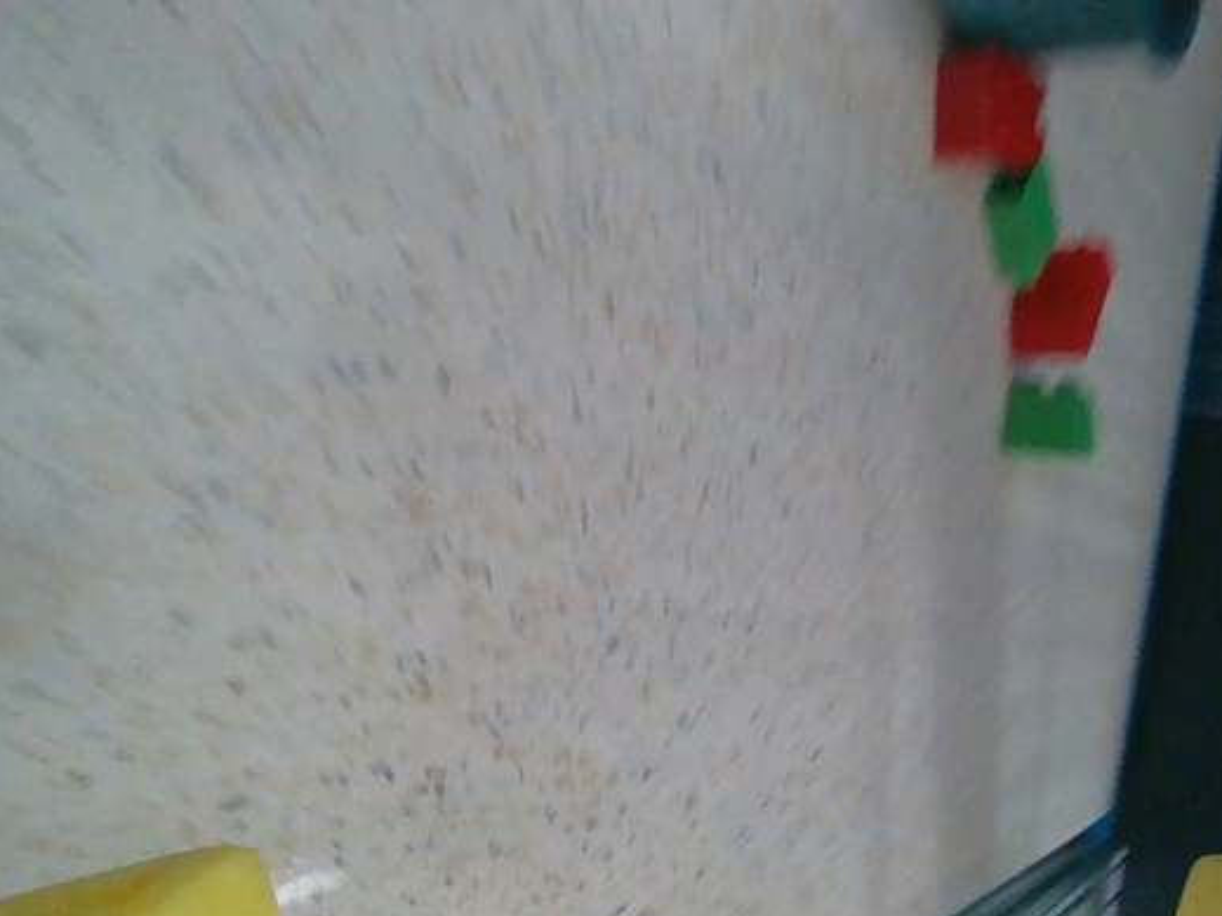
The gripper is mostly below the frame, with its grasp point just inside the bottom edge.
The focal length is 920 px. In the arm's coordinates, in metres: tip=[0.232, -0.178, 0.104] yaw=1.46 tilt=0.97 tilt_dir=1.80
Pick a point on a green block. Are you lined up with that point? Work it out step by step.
Green block: pixel (1023, 206)
Where the gripper would land if it went straight down: (248, 704)
Gap right in the picture ≈ 0.297 m
Gap up in the picture ≈ 0.120 m
Picture right, in the arm's axes = (cos(yaw), sin(yaw)) = (cos(1.46), sin(1.46)) = (0.111, 0.994)
Picture up, in the arm's axes = (-sin(yaw), cos(yaw)) = (-0.994, 0.111)
Move = gap right × picture right + gap up × picture up = 0.297 × (0.111, 0.994) + 0.120 × (-0.994, 0.111) = (-0.086, 0.309) m
Goal = tip + move = (0.232, -0.178) + (-0.086, 0.309) = (0.146, 0.131) m
Distance to move = √((-0.086)² + 0.309²) = 0.321 m
Lined up (within 0.02 m)? 0.321 ≥ 0.02, so no
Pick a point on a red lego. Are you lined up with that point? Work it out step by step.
Red lego: pixel (990, 95)
Where the gripper would land if it went straight down: (248, 704)
Gap right in the picture ≈ 0.246 m
Gap up in the picture ≈ 0.146 m
Picture right, in the arm's axes = (cos(yaw), sin(yaw)) = (cos(1.46), sin(1.46)) = (0.111, 0.994)
Picture up, in the arm's axes = (-sin(yaw), cos(yaw)) = (-0.994, 0.111)
Move = gap right × picture right + gap up × picture up = 0.246 × (0.111, 0.994) + 0.146 × (-0.994, 0.111) = (-0.118, 0.261) m
Goal = tip + move = (0.232, -0.178) + (-0.118, 0.261) = (0.114, 0.083) m
Distance to move = √((-0.118)² + 0.261²) = 0.286 m
Lined up (within 0.02 m)? 0.286 ≥ 0.02, so no
